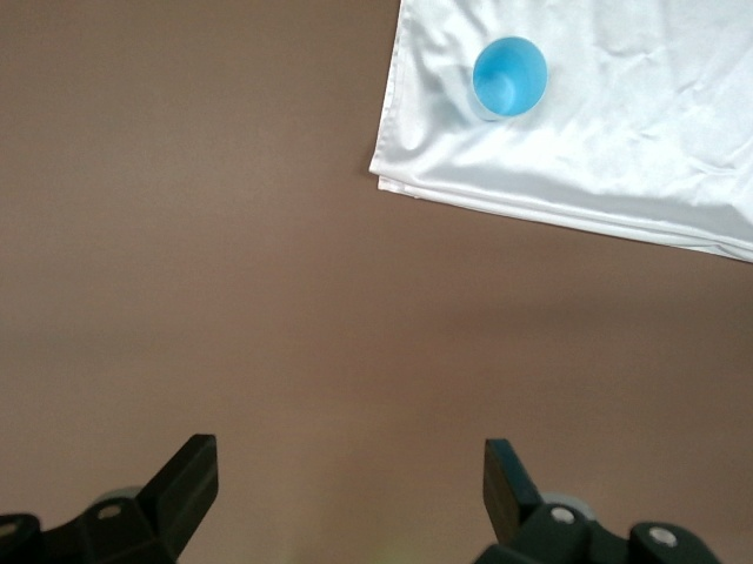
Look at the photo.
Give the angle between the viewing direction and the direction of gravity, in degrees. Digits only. 11
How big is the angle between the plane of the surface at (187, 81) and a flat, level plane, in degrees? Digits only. 0
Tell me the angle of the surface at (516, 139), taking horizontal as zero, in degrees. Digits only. 4
